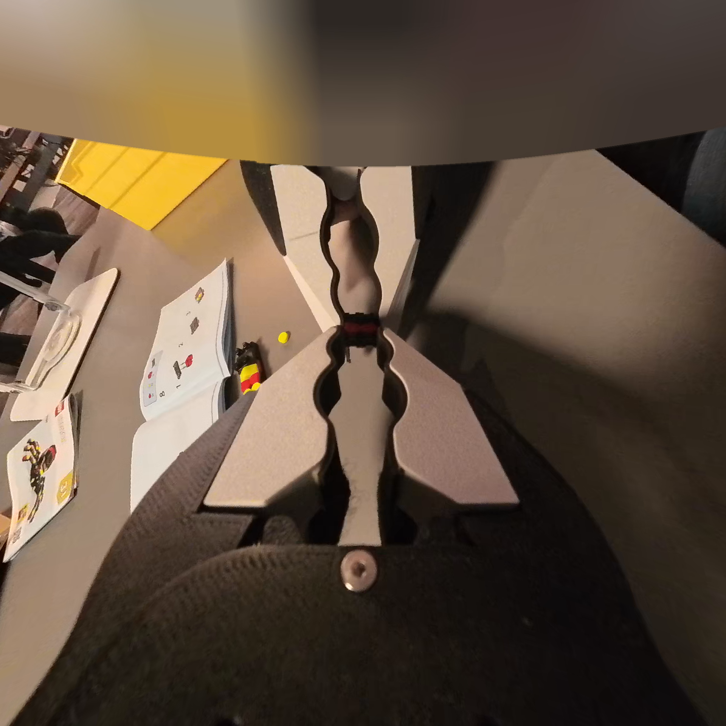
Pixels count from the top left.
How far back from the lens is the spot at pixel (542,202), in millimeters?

169 mm

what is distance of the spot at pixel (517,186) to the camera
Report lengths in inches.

7.1 in

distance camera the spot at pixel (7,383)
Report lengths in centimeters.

39.8 cm

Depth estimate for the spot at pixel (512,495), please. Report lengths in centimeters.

6.6 cm

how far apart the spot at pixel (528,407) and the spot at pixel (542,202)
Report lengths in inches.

4.6 in

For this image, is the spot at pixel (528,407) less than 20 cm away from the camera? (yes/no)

yes

